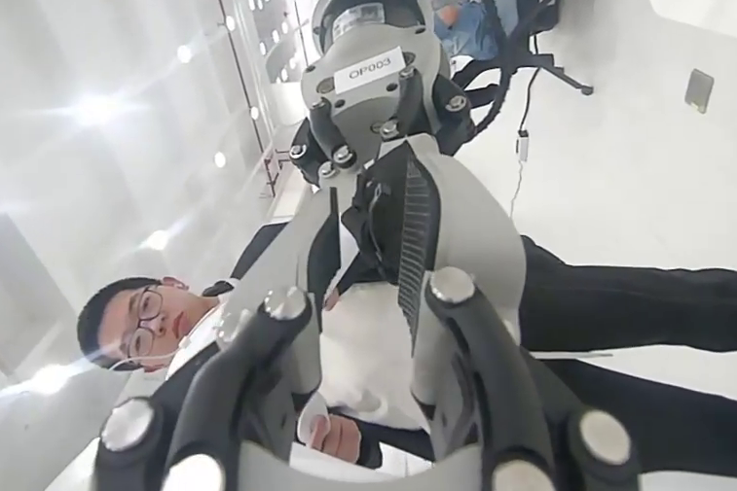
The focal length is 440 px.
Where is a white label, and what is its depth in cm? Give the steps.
Location: (387, 64)
Opposite edges: (335, 86), (403, 59)
Size in pixels = sqrt((403 - 335)^2 + (86 - 59)^2) = 73 px
True size: about 3.4 cm
Distance = focal length * true size / size in pixels = 440 * 3.4 / 73 = 20.5 cm
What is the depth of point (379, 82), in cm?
20.1
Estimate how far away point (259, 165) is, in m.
7.805
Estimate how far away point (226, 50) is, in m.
7.168
